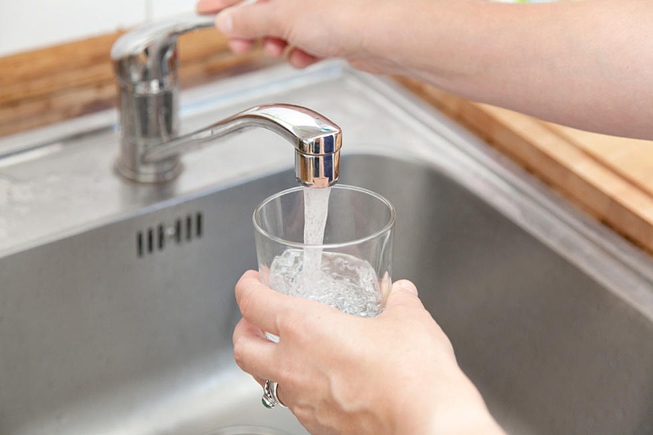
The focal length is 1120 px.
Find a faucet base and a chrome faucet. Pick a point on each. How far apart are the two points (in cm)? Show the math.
Faucet base: pixel (153, 173), depth ~ 80.8 cm
Chrome faucet: pixel (161, 112), depth ~ 78.6 cm
Difference across the image ~ 4.3 cm
Depth difference = 80.8 - 78.6 = 2.2 cm
Distance = sqrt(difference across the image**2 + depth difference**2) = sqrt(4.3**2 + 2.2**2) = 4.8 cm
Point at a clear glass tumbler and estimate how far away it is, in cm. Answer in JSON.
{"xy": [330, 257], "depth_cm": 61.0}
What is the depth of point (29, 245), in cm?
75.1
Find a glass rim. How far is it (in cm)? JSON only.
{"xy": [325, 245], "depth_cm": 59.6}
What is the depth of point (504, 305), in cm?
83.0
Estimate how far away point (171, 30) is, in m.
0.75
